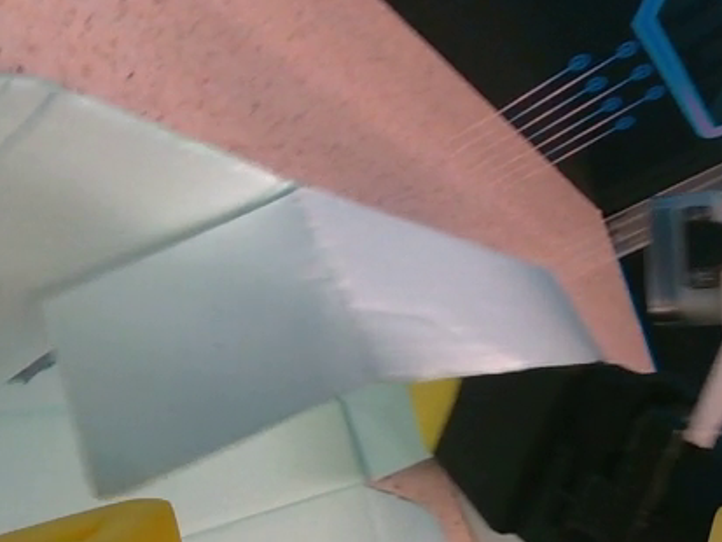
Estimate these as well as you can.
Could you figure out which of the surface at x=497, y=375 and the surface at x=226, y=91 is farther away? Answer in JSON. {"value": "surface at x=226, y=91"}
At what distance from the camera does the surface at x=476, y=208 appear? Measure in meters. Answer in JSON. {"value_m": 0.487}
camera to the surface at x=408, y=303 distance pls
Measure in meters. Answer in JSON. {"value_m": 0.127}
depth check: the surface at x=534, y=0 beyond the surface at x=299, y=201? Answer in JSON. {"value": true}
